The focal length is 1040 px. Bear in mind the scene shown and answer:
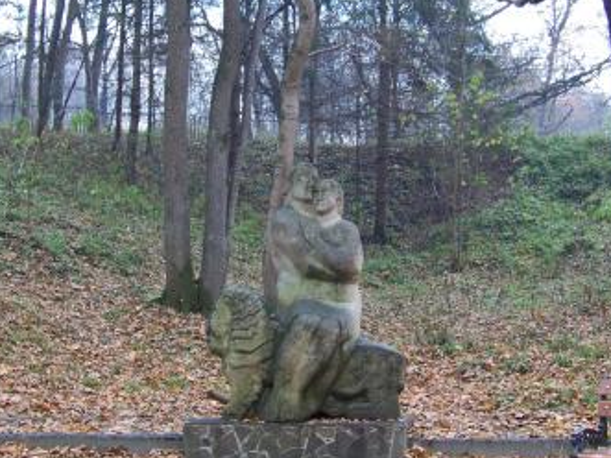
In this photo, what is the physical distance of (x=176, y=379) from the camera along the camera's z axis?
40.7ft

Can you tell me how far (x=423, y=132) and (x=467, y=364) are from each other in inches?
584

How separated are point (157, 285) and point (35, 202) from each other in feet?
14.2

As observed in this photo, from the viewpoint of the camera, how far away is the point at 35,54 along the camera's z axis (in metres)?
32.0

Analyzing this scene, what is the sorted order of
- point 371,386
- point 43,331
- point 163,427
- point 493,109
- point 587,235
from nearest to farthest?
point 371,386 → point 163,427 → point 43,331 → point 493,109 → point 587,235

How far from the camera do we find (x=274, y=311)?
8.17 m

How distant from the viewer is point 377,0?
25.5m

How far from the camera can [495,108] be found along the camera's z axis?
17.4 meters

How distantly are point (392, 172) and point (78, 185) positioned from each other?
873 centimetres

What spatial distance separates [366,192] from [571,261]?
23.1 ft

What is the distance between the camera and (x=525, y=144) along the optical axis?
92.8 feet

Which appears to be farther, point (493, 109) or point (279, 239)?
point (493, 109)

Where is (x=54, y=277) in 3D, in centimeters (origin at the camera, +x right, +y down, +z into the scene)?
(-406, 79, 1681)

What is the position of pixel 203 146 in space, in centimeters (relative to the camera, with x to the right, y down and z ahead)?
(-290, -234, 2967)

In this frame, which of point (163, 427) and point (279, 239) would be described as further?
point (163, 427)

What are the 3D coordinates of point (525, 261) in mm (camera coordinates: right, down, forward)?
(4828, 710, 22882)

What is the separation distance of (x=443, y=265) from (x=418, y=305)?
17.1 feet

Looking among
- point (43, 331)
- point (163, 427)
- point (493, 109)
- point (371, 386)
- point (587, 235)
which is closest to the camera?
point (371, 386)

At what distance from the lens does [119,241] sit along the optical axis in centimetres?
2056

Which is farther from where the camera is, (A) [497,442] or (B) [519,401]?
(B) [519,401]

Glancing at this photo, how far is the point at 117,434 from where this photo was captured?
8.75m

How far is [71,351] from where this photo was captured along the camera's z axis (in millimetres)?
13099

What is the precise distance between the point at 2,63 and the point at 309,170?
29308 mm
